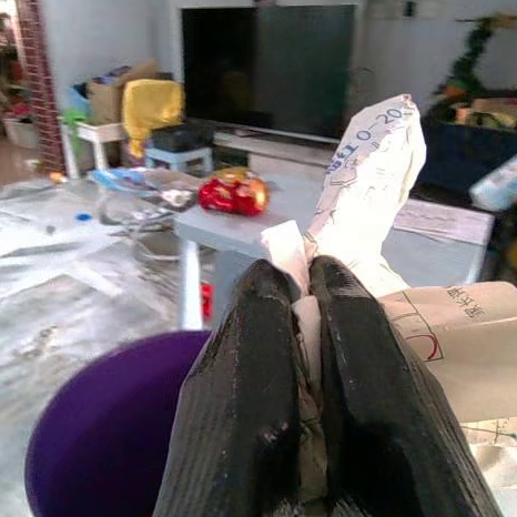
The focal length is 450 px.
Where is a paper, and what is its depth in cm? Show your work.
Location: (477, 334)
Edge pixels: (450, 287), (504, 416)
Size in the image = sqrt((504 - 450)**2 + (416 - 287)**2) = 140 px
Physical size ~ 2.4 cm
Depth = focal length * physical size / size in the image = 450 * 2.4 / 140 = 7.7 cm
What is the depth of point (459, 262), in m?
0.942
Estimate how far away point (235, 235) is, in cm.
103.8
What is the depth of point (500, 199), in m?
1.325
